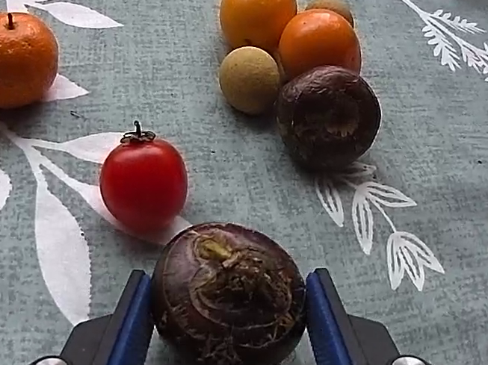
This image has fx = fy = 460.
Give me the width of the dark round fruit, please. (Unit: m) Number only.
0.044
